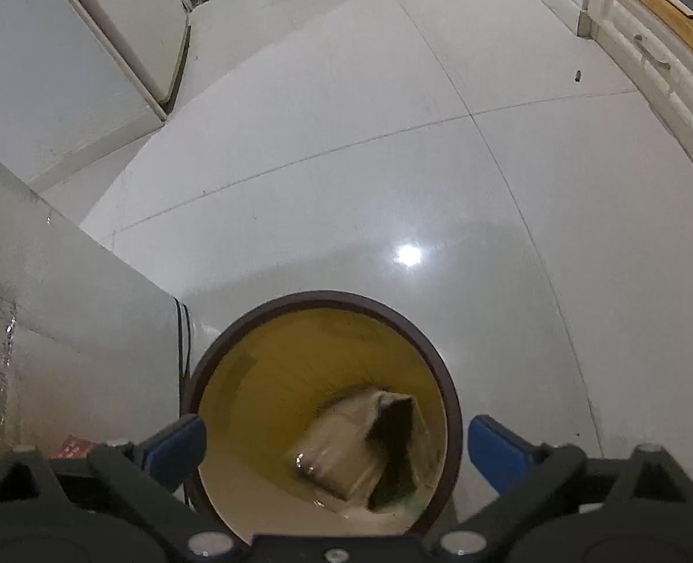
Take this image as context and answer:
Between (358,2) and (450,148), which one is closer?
(450,148)

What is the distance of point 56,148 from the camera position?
3.095 feet

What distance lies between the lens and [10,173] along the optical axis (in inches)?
14.45

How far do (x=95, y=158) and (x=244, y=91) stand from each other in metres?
0.464

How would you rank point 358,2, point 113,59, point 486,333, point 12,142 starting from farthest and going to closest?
1. point 358,2
2. point 12,142
3. point 113,59
4. point 486,333

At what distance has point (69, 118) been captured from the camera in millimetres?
878

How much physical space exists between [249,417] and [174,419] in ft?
0.704

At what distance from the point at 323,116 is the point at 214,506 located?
2.466 feet

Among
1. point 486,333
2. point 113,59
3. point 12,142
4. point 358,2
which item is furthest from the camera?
point 358,2

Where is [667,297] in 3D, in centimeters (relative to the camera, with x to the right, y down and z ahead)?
(49.6, 1.5, 53.4)

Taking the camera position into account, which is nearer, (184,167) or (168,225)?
(168,225)

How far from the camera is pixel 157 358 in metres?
0.589

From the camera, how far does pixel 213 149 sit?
0.890m

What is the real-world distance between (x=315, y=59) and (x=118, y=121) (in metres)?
0.518

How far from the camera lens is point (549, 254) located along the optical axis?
61.1 cm

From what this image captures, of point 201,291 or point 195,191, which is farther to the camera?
point 195,191

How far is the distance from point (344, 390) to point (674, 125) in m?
0.792

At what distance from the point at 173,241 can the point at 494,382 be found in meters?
0.636

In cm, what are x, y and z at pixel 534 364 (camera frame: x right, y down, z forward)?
(26.1, 11.1, 55.1)

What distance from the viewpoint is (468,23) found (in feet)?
2.942

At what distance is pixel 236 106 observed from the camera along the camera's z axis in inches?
36.90

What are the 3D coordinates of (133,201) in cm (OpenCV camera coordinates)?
(-48.5, -19.0, 89.3)

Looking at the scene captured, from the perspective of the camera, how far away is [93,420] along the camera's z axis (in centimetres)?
41.1
